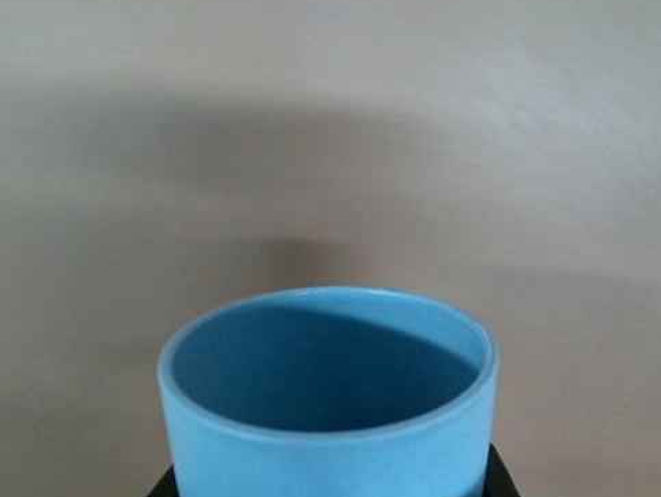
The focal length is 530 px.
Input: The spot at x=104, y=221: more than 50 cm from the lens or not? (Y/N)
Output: N.
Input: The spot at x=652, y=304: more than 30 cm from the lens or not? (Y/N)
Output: N.
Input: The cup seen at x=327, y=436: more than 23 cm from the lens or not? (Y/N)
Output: N.
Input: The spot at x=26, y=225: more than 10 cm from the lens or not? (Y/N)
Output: Y.
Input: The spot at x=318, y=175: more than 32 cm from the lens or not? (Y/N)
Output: N.
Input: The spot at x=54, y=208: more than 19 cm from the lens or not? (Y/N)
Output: Y.
